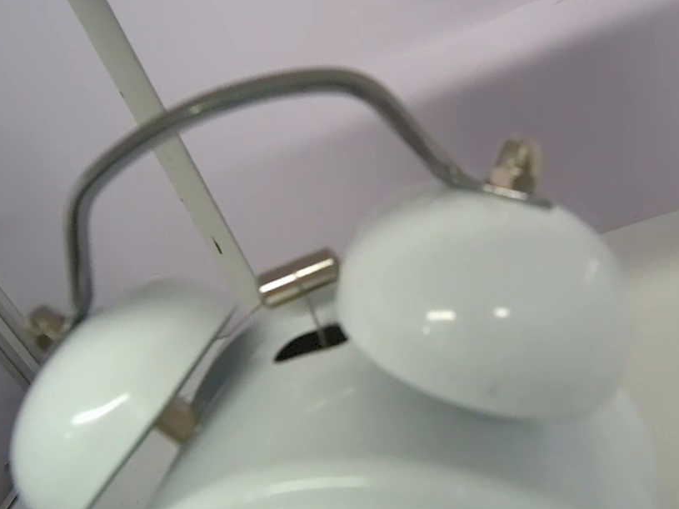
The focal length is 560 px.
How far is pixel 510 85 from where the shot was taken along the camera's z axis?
41.9 centimetres

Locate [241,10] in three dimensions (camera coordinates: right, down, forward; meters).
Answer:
(-0.072, -0.173, 0.432)

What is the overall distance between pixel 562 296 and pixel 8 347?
0.694 m

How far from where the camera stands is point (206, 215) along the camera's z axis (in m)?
0.230

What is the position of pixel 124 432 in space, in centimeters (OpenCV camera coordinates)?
(-2.5, 1.9, 6.9)

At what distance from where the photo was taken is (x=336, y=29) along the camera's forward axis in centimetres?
42.6

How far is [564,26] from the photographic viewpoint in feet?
1.287

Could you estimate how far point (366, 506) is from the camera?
0.057 metres

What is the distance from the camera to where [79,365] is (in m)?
0.074

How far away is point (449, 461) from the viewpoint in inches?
2.23

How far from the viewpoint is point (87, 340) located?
0.250ft

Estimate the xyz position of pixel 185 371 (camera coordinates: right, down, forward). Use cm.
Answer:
(-1.9, 1.3, 7.2)

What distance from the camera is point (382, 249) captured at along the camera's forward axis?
6.5 centimetres
